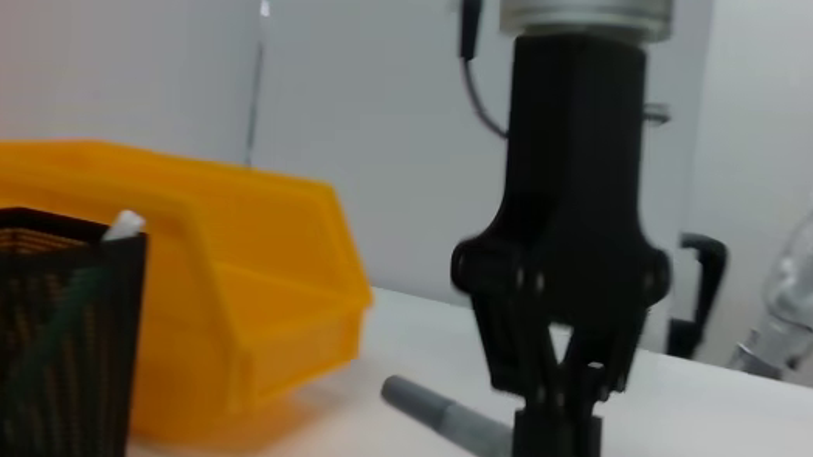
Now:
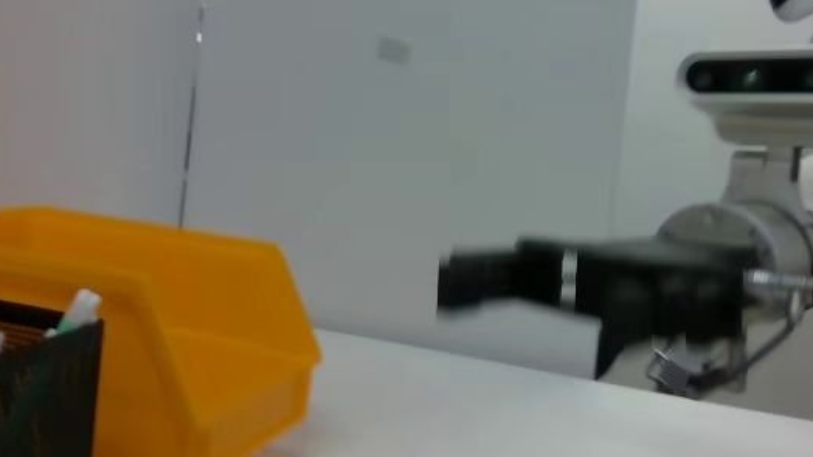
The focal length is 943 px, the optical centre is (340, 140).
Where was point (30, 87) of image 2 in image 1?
[97, 29]
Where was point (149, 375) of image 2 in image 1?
[195, 298]
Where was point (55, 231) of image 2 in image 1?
[115, 167]
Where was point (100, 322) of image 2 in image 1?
[141, 236]
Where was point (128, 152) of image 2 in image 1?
[193, 102]
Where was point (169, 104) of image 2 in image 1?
[236, 57]
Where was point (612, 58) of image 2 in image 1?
[693, 16]
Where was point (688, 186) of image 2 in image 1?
[775, 173]
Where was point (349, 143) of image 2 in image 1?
[415, 100]
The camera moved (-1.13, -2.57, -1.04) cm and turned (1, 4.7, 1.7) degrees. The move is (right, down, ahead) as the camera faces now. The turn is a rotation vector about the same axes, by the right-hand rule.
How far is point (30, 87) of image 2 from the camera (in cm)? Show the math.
In image 1: (97, 29)
Lens distortion: small
With the camera's turn undone = (97, 29) rotated by (-1, -4.7, -1.7) degrees = (10, 52)
Parallax in y = 52 - 87 = -35 px
Pixels from centre = 52 - 140 = -88 px
Depth = (focal length · move down - pixels from centre · move ahead) / parallax = (943 · (-2.57) - (-88) · (-1.04)) / (-35) = (-2423.51 - 91.52) / (-35) = -2515.03 / (-35) = 71.9 cm
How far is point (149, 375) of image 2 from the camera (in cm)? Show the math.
In image 1: (195, 298)
Lens distortion: small
With the camera's turn undone = (195, 298) rotated by (-1, -4.7, -1.7) degrees = (119, 323)
Parallax in y = 323 - 375 = -52 px
Pixels from centre = 323 - 140 = 183 px
Depth = (focal length · move down - pixels from centre · move ahead) / parallax = (943 · (-2.57) - 183 · (-1.04)) / (-52) = (-2423.51 - (-190.32)) / (-52) = -2233.19 / (-52) = 42.9 cm
